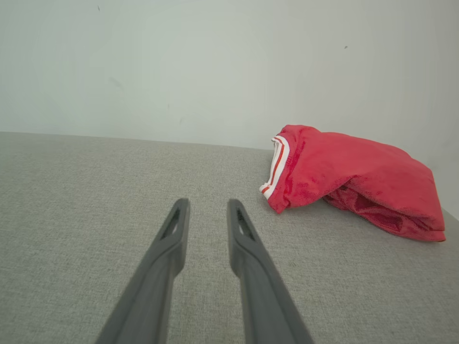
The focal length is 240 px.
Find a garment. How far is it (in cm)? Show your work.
Position in the image: (359, 181)
Edge pixels: (270, 165), (438, 198)
Size in the image = sqrt((438 - 270)^2 + (198 - 165)^2) = 171 px
Physical size: about 18.5 cm
Distance = focal length * physical size / size in the image = 240 * 18.5 / 171 = 26.0 cm
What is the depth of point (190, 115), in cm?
62.6
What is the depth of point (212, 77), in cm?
57.6
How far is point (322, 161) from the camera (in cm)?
27.2
